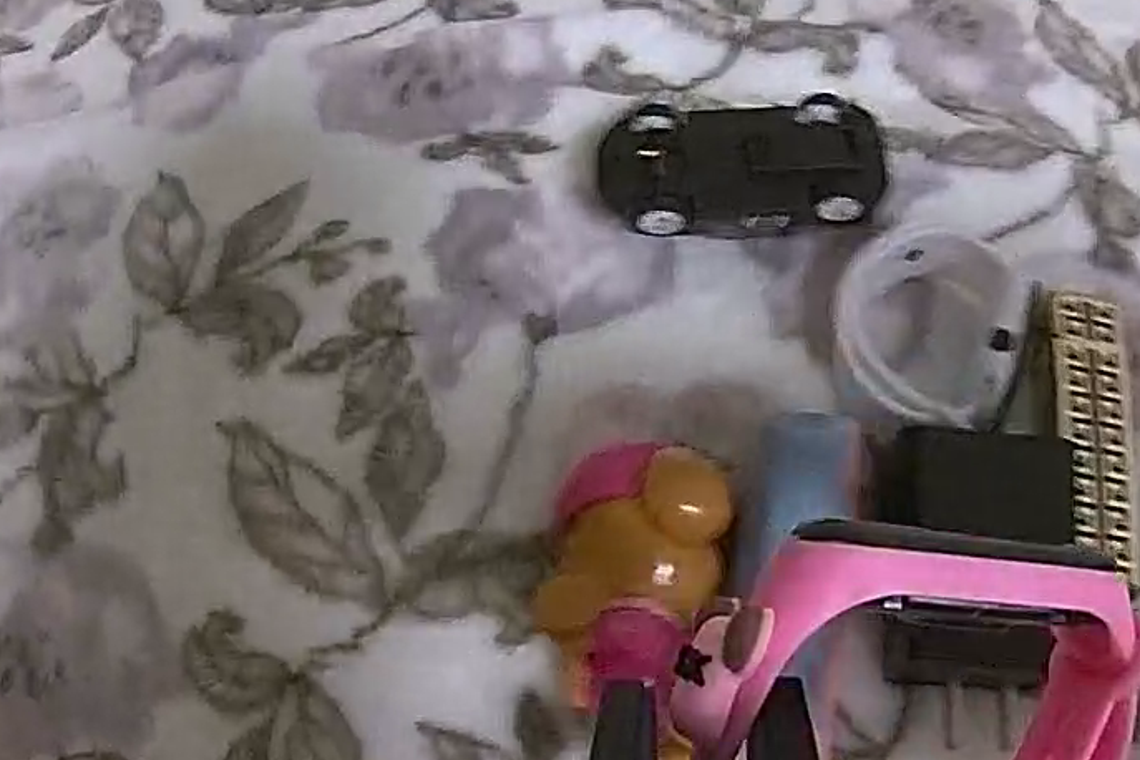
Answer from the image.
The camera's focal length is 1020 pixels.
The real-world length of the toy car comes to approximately 7.2 centimeters.
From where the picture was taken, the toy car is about 24.5 centimeters away.
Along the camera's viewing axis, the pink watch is 12.2 centimeters out.
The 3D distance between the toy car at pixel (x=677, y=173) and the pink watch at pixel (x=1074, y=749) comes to 17.1 centimeters.
